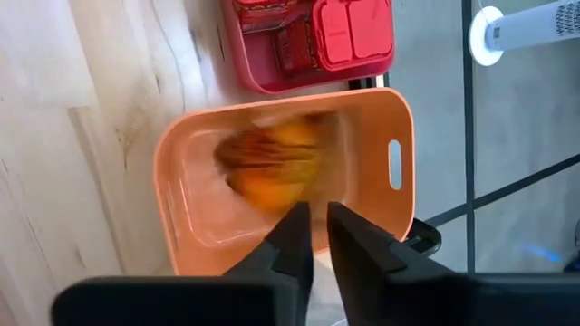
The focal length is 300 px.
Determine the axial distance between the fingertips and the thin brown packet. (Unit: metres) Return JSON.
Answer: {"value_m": 0.147}
